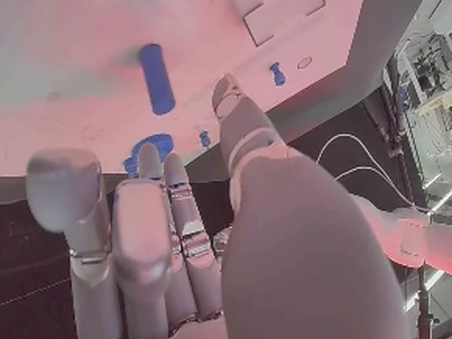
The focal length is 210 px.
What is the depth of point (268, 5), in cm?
12.9
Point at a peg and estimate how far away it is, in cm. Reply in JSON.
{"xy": [156, 77], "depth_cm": 12.6}
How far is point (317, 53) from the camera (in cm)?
24.9
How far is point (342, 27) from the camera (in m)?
0.21
